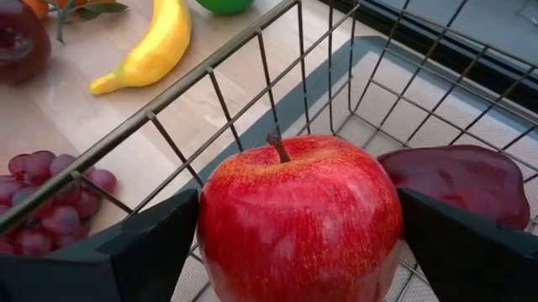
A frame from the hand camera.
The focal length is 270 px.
Under 20 centimetres from my fingertips to the darker red fruit located at [463, 182]?
Yep

